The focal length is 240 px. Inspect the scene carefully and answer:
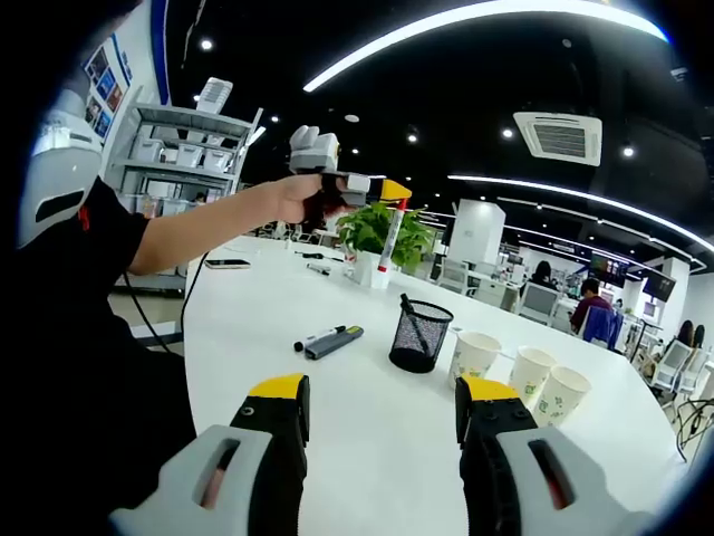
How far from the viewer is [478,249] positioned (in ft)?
15.45

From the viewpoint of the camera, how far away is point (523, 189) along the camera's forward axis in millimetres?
3947

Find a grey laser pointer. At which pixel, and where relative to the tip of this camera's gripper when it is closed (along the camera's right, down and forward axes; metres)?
(336, 341), offset (-0.073, 0.060, 0.244)

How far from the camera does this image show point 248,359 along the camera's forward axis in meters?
0.27

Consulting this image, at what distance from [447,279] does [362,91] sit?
9.447 feet

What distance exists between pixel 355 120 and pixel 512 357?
363.3 centimetres

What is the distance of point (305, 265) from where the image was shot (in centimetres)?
100.0

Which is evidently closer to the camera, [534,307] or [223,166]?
[223,166]

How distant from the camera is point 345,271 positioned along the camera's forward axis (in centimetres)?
103.8

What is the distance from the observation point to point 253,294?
1.673 feet

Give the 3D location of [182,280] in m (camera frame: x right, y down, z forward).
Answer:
(-1.986, 0.103, 1.838)

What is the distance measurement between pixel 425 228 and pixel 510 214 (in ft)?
18.42

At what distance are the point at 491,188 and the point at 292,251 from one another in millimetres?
4810

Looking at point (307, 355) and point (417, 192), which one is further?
point (417, 192)

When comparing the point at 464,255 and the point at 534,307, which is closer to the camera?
the point at 534,307

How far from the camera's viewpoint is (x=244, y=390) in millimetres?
212

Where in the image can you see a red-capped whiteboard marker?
(387, 243)

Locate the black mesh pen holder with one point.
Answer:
[422, 336]

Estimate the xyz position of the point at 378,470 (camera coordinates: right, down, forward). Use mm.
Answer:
(4, 178, 154)

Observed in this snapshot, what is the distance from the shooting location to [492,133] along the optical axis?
2555 mm

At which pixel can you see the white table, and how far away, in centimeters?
(368, 469), 15.4 centimeters
